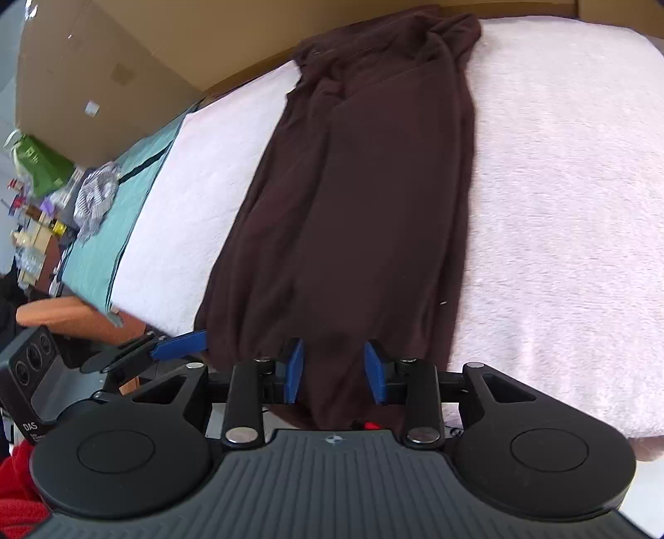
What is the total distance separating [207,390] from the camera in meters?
0.08

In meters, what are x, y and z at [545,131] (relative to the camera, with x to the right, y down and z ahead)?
(0.148, -0.101, 0.165)

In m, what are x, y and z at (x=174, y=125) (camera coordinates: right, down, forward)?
(-0.368, -0.329, 0.553)

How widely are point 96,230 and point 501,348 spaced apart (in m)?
0.84

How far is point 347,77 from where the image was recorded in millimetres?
262

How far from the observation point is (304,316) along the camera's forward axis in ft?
0.60

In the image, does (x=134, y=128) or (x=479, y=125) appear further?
(x=134, y=128)

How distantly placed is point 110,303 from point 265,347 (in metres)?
0.37

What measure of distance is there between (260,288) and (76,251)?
0.88 m

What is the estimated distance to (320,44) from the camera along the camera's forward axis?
292 millimetres

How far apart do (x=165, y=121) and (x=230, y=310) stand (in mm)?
633

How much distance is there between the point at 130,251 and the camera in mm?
391

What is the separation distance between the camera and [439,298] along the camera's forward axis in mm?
157

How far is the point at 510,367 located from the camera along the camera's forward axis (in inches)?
5.11

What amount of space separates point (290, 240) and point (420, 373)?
0.500 ft

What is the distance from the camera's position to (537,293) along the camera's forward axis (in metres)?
0.14

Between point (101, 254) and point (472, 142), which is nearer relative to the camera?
point (472, 142)

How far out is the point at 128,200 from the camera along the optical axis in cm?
51.7

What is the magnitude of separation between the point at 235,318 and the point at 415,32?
32.1 centimetres

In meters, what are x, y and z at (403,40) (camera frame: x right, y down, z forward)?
(0.067, -0.242, 0.245)

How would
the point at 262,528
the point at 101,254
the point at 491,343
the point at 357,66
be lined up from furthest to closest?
the point at 101,254, the point at 357,66, the point at 491,343, the point at 262,528

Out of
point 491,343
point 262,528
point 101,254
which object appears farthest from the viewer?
point 101,254
